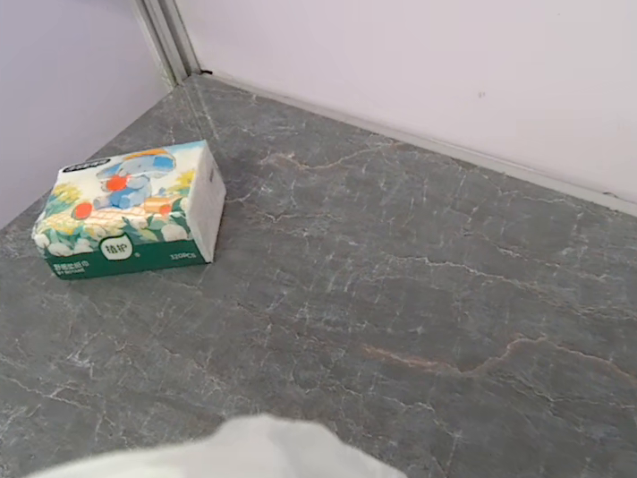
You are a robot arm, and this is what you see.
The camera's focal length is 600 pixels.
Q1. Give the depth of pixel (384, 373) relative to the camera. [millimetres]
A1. about 404 mm

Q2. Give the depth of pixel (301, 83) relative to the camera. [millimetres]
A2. about 653 mm

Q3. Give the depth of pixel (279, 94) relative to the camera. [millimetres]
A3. about 674 mm

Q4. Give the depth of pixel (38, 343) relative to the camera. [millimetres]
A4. about 498 mm

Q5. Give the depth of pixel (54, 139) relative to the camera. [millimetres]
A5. about 662 mm

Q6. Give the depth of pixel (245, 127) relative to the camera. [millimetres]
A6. about 638 mm

